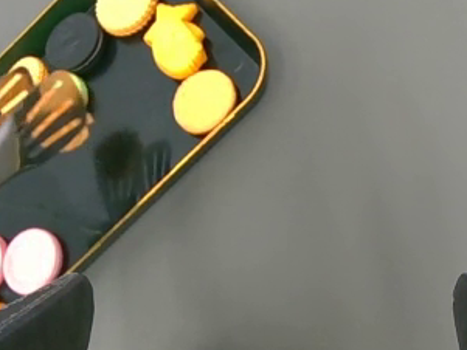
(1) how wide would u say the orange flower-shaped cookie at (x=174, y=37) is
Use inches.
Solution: 1.6 inches
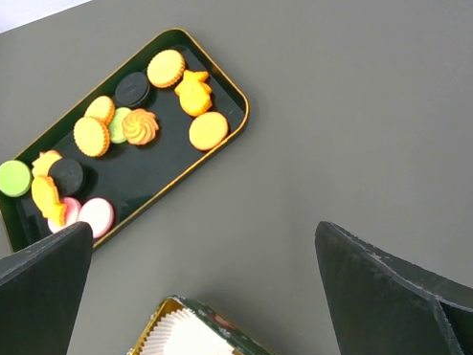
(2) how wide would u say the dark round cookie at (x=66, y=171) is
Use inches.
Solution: 1.4 inches
